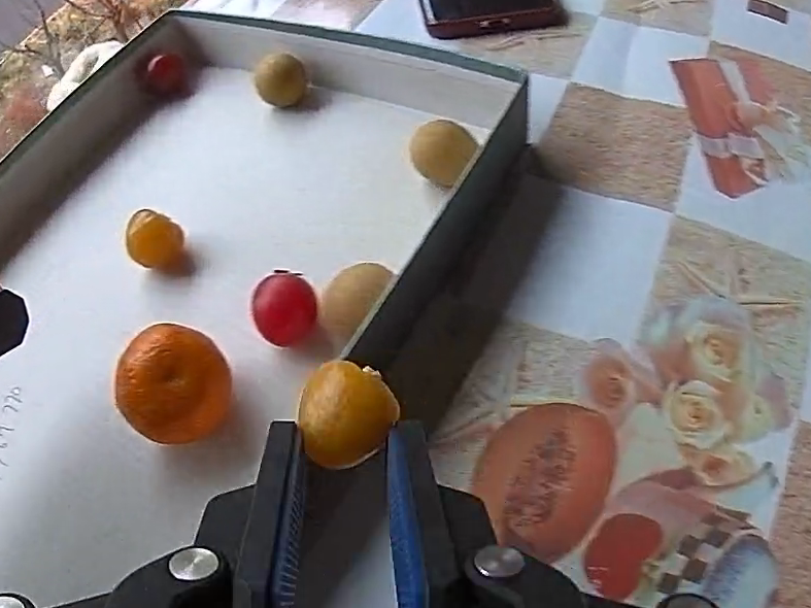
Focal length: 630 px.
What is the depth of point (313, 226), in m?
0.250
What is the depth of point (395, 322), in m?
0.197
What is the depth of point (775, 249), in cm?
20.1
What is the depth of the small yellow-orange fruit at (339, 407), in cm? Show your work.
Actual size ≈ 2.0 cm
Endpoints: (315, 370), (370, 456)
Size in the image = √((370 - 315)² + (456 - 370)²) = 102 px
Distance = focal length · actual size / size in the image = 630 · 2.0 / 102 = 12.4 cm
